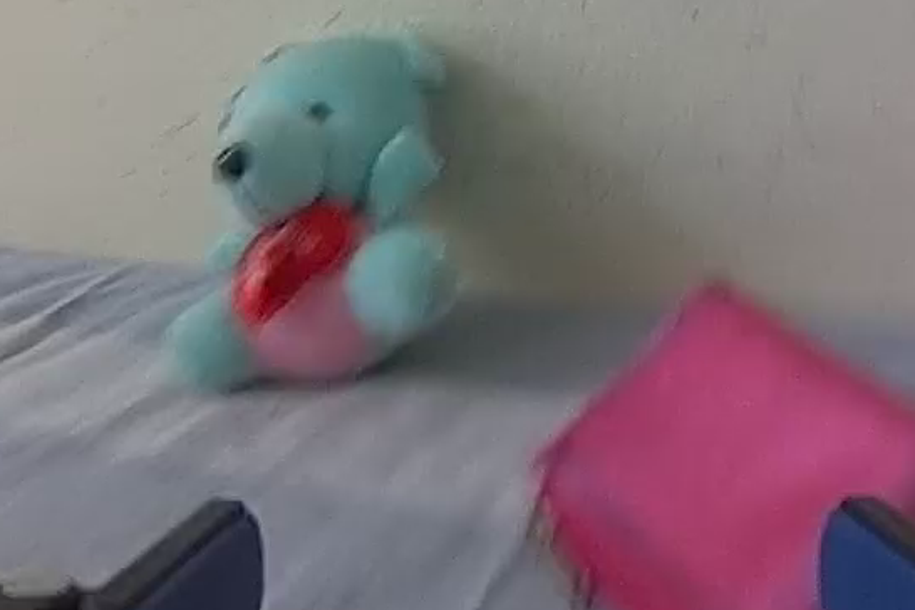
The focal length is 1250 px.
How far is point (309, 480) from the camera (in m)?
0.32
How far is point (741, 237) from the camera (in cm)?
38.7
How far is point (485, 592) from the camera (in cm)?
26.9
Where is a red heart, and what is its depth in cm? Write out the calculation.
Pixel: (317, 240)
Endpoints: (232, 299), (351, 212)
Span in pixels = √((351 - 232)² + (299 - 212)²) = 147 px
Real span ≈ 4.2 cm
Distance from the camera = focal length × real span / span in pixels = 1250 × 4.2 / 147 = 35.7 cm
